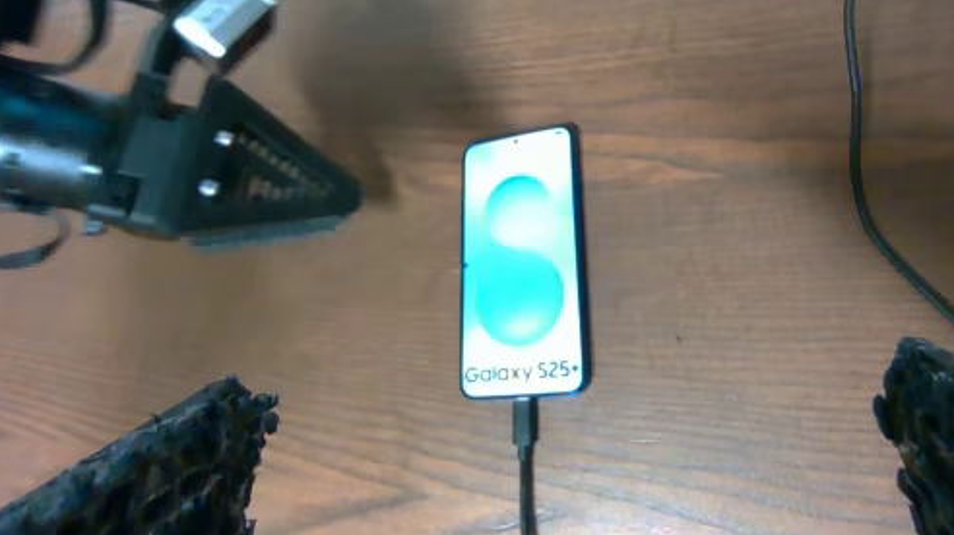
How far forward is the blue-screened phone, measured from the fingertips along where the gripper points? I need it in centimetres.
24.1
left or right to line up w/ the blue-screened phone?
left
